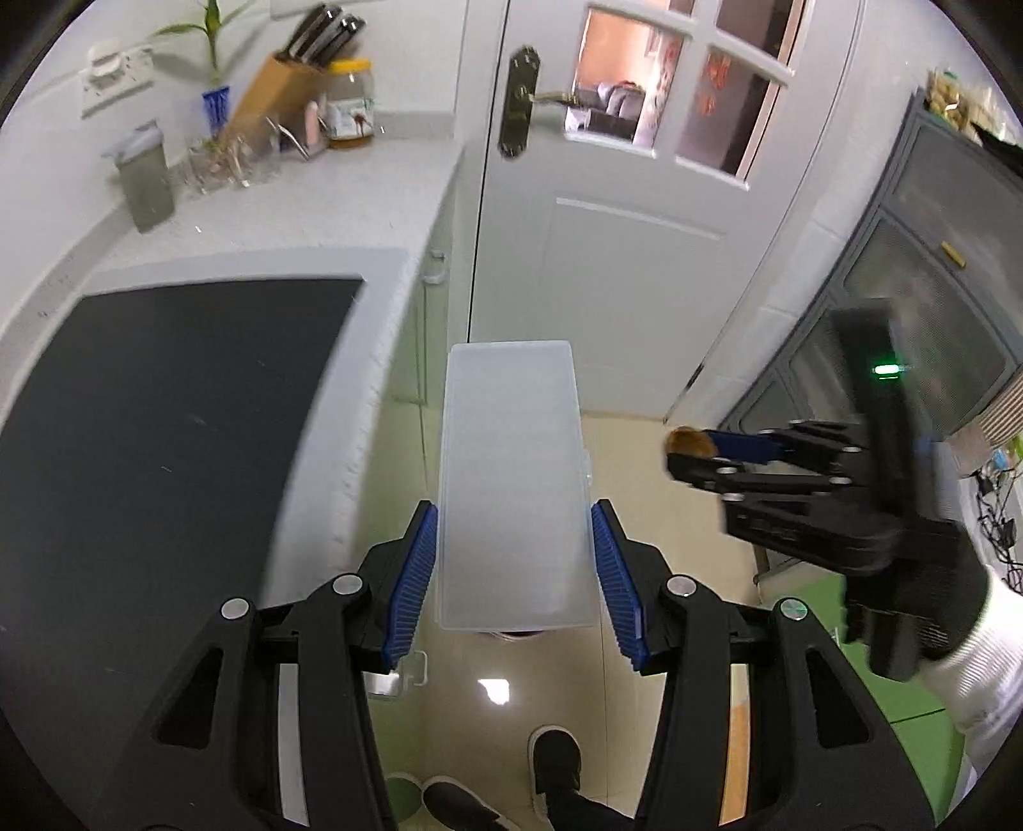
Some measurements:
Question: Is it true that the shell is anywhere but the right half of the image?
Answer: no

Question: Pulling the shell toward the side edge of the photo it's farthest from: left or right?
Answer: left

